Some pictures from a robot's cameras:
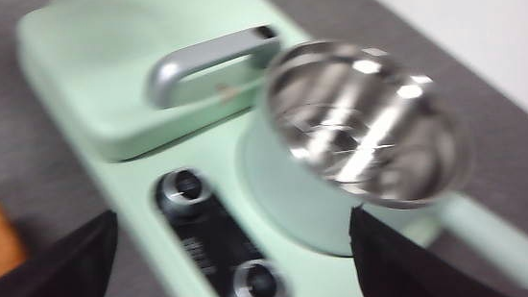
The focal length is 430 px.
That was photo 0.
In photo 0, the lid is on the left.
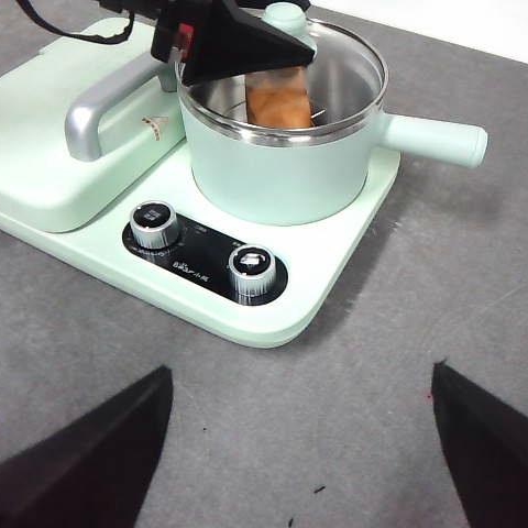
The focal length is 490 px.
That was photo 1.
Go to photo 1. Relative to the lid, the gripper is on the left.
